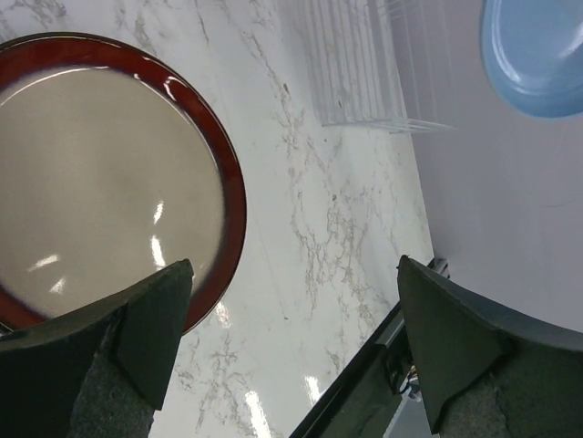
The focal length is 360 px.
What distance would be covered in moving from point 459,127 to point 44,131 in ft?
2.531

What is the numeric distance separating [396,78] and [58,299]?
2.348 feet

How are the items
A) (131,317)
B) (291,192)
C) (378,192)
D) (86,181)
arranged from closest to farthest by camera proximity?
(131,317) < (86,181) < (291,192) < (378,192)

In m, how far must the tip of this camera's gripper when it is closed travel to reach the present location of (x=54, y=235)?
0.159

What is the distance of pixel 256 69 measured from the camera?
1.342 feet

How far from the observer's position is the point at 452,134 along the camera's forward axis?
786mm

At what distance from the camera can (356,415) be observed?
0.500 m

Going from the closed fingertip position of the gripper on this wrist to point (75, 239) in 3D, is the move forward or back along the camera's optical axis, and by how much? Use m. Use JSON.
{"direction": "forward", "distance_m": 0.074}

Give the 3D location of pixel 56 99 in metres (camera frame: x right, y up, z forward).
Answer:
(-0.145, 0.073, 0.213)

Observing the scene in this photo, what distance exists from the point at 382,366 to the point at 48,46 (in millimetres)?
568

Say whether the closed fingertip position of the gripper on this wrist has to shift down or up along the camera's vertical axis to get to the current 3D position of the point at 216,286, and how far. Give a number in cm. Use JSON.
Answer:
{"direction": "down", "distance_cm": 3.3}

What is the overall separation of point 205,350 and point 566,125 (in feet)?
2.446

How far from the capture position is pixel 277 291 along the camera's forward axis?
404 millimetres

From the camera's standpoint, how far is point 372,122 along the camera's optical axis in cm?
62.8

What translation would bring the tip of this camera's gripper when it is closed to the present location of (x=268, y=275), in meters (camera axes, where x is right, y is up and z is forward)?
(-0.030, -0.042, 0.246)

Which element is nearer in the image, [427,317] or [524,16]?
[427,317]

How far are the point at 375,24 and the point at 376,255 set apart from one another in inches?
17.32

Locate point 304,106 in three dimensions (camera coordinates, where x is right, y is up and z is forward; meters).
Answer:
(0.011, 0.152, 0.476)

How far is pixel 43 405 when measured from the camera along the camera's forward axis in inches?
2.54

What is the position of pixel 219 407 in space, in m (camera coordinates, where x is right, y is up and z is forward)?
(-0.071, -0.174, 0.330)

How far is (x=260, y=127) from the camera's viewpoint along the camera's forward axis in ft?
1.332

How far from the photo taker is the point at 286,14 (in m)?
0.463

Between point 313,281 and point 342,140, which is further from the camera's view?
point 342,140

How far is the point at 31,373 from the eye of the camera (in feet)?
0.199

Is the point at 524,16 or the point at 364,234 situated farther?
the point at 364,234

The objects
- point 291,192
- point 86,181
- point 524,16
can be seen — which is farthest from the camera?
point 291,192

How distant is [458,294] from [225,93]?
33.2 cm
